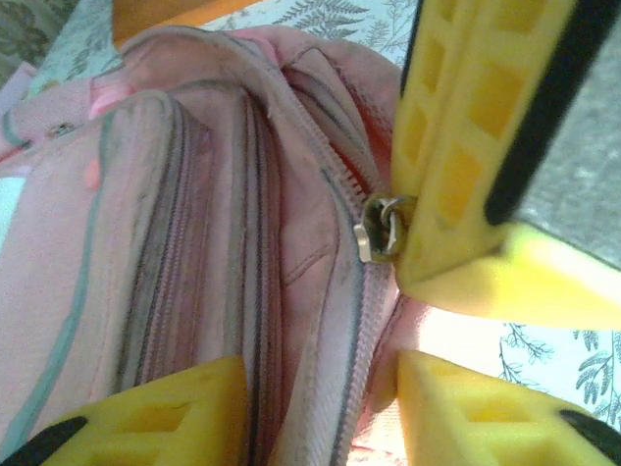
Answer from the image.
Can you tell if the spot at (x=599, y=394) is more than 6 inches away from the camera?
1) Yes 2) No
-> 1
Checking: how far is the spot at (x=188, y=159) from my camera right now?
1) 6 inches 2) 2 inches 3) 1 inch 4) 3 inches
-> 1
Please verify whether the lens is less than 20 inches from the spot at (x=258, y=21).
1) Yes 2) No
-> 1
